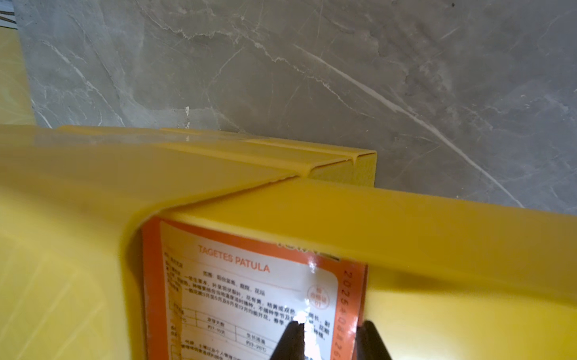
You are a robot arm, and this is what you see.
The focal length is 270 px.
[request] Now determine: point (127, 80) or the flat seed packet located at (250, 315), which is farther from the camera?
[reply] Point (127, 80)
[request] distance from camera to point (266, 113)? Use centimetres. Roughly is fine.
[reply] 30 cm
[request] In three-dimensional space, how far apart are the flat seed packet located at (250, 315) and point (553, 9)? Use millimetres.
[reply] 273 mm
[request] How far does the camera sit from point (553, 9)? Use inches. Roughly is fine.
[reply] 7 in
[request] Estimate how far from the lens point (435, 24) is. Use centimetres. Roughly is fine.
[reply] 21 cm
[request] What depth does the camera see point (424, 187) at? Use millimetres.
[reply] 229 mm
